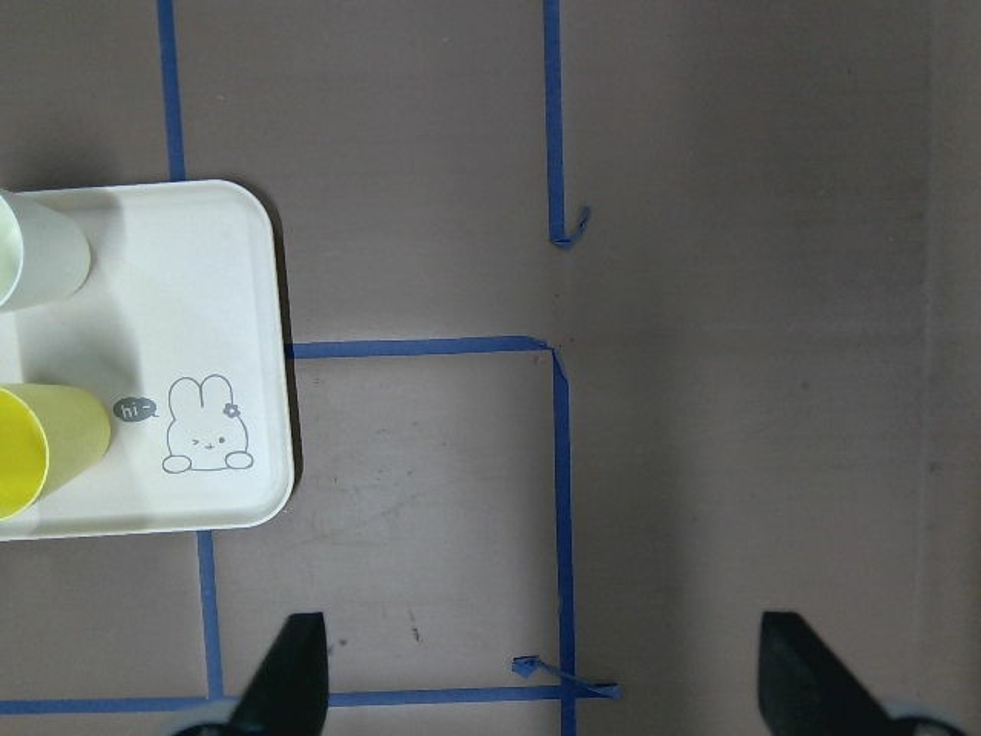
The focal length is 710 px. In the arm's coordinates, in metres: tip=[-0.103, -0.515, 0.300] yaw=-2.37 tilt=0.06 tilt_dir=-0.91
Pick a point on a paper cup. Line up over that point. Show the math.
Paper cup: at (52, 425)
Spot straight below the gripper: (514, 434)
Offset right in the image ≈ -0.261 m
Offset up in the image ≈ 0.021 m
Image right, in the arm's axes = (cos(yaw), sin(yaw)) = (cos(-2.37), sin(-2.37)) = (-0.717, -0.697)
Image up, in the arm's axes = (-sin(yaw), cos(yaw)) = (0.697, -0.717)
Move = offset right · image right + offset up · image up = -0.261 · (-0.717, -0.697) + 0.021 · (0.697, -0.717) = (0.202, 0.167) m
New position = tip + move = (-0.103, -0.515) + (0.202, 0.167) = (0.099, -0.348) m
Length of the move = √(0.202² + 0.167²) = 0.262 m
Lined up before moving (within 0.02 m)? 0.262 ≥ 0.02, so no
